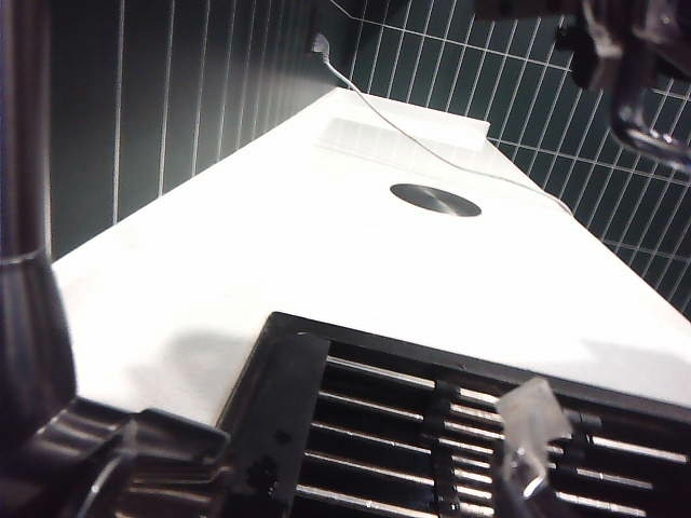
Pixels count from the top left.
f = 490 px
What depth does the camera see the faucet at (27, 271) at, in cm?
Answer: 13.4 cm
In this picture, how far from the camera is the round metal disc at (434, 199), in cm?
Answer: 87.9 cm
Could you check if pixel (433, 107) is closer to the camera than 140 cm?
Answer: No
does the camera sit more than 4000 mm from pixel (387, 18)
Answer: No
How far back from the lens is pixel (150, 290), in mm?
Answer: 398 mm
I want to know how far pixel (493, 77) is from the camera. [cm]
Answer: 179.9 cm
